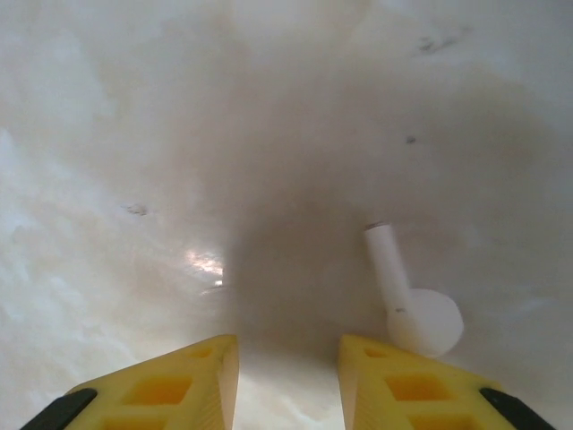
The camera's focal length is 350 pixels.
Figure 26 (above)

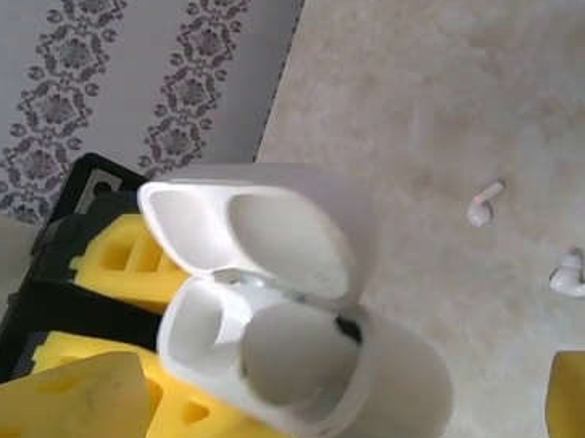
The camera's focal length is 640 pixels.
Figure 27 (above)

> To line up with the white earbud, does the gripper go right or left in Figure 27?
Right
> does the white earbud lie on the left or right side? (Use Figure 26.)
Right
